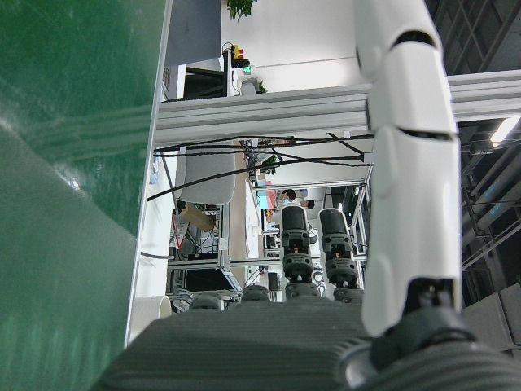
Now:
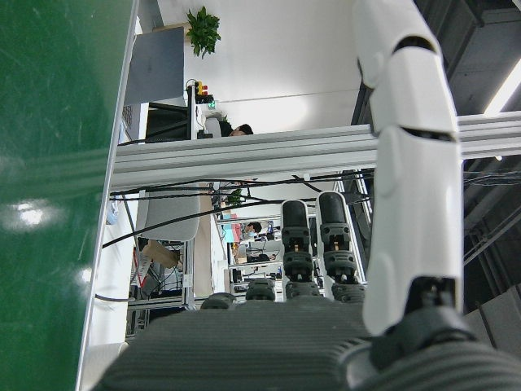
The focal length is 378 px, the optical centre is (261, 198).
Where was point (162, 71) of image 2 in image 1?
[199, 32]
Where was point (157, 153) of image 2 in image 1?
[195, 110]
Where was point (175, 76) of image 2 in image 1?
[212, 38]
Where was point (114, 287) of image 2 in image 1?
[155, 245]
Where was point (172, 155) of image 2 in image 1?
[211, 112]
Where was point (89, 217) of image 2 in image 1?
[135, 164]
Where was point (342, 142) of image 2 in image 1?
hidden
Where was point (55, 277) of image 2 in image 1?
[106, 215]
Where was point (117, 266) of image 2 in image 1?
[157, 225]
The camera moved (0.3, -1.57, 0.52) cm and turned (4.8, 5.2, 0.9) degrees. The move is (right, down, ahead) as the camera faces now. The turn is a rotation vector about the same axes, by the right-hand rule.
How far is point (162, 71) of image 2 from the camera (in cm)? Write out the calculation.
Match in image 1: (199, 32)
Lens distortion: small
Without the rotation = (199, 32) rotated by (-4.8, -5.2, -0.9) degrees = (163, 67)
Disparity in y = 67 - 71 = -4 px, too small to triangulate
Depth by eye: about 119.8 cm
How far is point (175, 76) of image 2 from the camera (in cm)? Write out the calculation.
Match in image 1: (212, 38)
Lens distortion: small
Without the rotation = (212, 38) rotated by (-4.8, -5.2, -0.9) degrees = (176, 73)
Disparity in y = 73 - 76 = -3 px, too small to triangulate
Depth by eye: about 118.1 cm
